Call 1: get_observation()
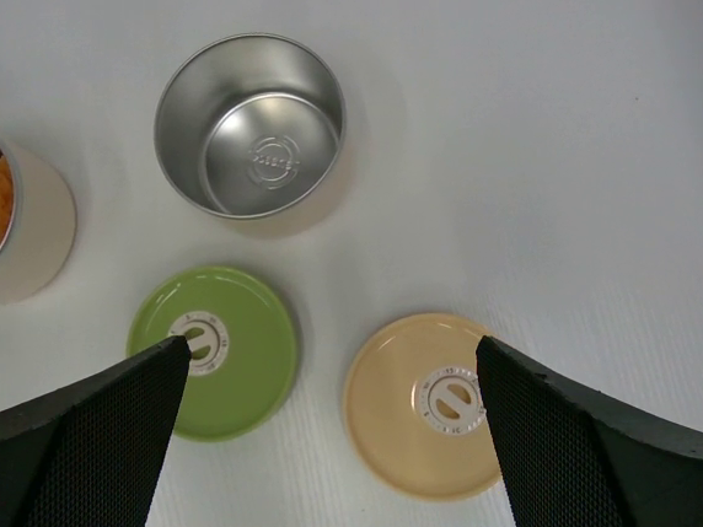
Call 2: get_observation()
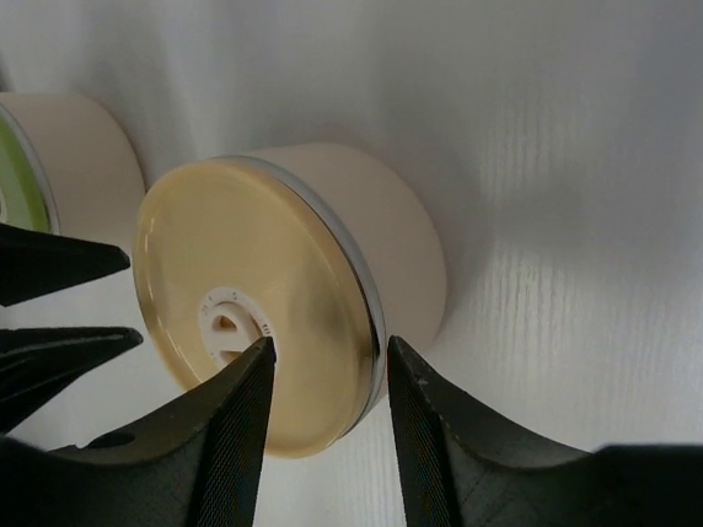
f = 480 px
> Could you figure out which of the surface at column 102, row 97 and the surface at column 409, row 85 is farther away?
It would be the surface at column 102, row 97.
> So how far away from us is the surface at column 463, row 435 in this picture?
It's 7.7 cm away.
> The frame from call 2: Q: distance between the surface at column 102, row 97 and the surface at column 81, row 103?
Somewhere around 1.9 cm.
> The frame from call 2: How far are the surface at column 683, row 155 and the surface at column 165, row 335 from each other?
I get 19.9 cm.
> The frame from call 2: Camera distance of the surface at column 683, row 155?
The camera is 14.5 cm from the surface at column 683, row 155.
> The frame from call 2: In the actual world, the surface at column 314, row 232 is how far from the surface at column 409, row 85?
Close to 7.8 cm.
